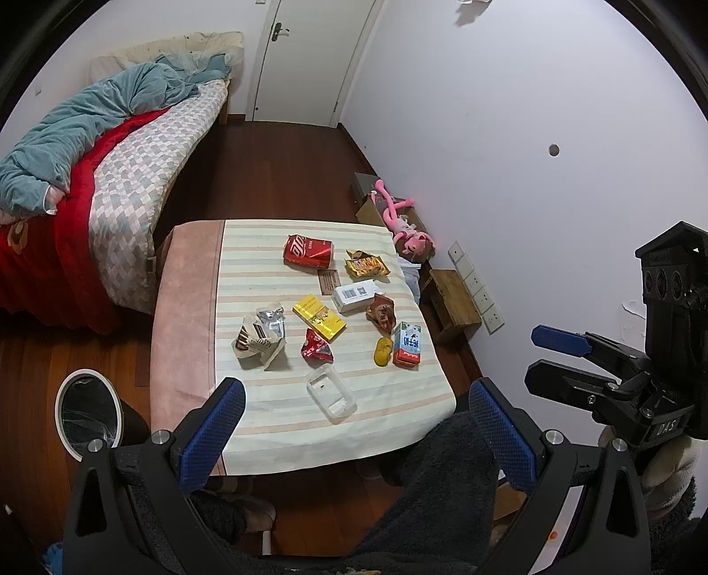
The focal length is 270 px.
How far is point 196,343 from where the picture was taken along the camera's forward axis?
43.8 centimetres

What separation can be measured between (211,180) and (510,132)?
1625 mm

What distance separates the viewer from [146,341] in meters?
0.776

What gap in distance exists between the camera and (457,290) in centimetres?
113.1

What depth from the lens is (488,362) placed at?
3.495 feet

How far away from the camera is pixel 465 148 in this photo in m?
1.065

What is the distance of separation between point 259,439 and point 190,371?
17.2 cm

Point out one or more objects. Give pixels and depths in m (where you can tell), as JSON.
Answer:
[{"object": "bed", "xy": [123, 176]}, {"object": "wooden stool", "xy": [454, 303], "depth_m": 1.081}, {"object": "door", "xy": [305, 57]}, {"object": "red can", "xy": [308, 251], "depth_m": 0.590}, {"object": "striped table", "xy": [274, 424], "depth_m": 0.409}, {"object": "black bin", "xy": [91, 411]}]

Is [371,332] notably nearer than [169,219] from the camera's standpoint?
Yes

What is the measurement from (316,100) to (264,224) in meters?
2.273

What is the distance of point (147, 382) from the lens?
2.302ft

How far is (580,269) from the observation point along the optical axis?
66.8 cm

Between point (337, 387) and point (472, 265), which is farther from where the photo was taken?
point (472, 265)

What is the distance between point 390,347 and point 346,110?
2584 mm

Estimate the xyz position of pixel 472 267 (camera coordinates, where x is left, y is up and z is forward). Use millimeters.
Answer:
(-513, 139, 1127)

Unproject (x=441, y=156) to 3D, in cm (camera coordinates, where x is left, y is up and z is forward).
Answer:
(-43.4, 73.1, 121.2)

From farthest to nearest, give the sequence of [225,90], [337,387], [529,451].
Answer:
[225,90]
[337,387]
[529,451]

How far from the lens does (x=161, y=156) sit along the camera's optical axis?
661mm
